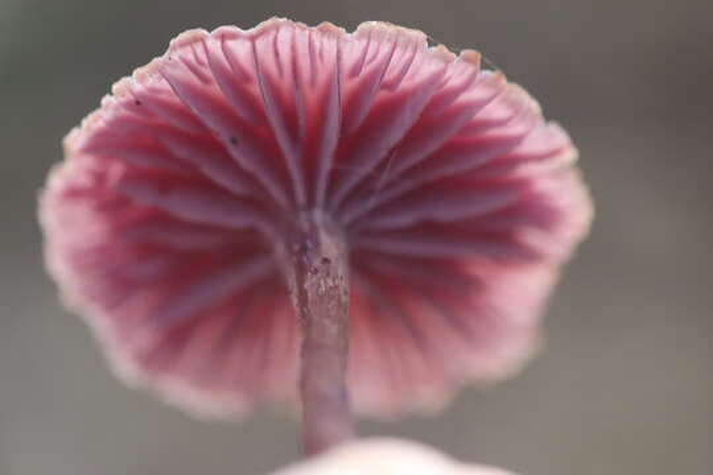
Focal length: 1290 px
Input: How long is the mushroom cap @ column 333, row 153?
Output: approx. 1.4 inches
